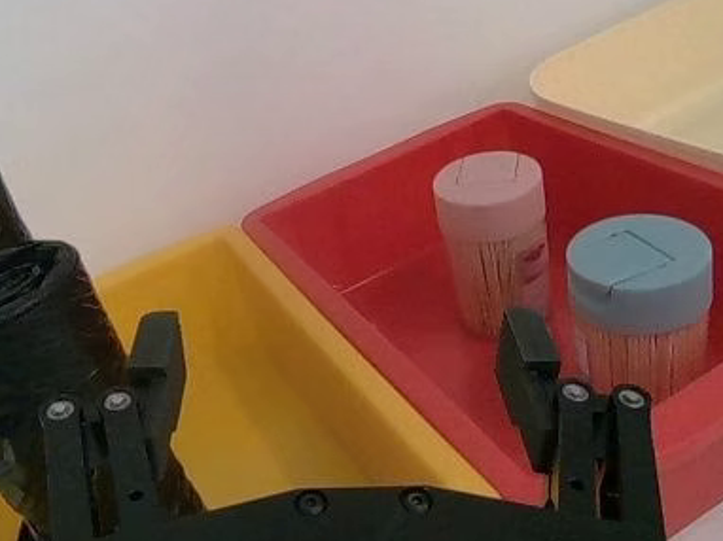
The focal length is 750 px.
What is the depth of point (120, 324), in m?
0.373
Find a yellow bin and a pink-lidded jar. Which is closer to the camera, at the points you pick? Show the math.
Yellow bin: pixel (279, 379), depth ≈ 36.4 cm
Pink-lidded jar: pixel (489, 235), depth ≈ 32.1 cm
Compare the depths: 32.1 < 36.4
Closer: pink-lidded jar
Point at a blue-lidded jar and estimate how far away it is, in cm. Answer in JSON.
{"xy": [640, 292], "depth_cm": 24.7}
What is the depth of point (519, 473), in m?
0.215
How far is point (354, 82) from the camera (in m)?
0.470
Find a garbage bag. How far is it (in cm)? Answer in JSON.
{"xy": [14, 326], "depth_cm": 17.3}
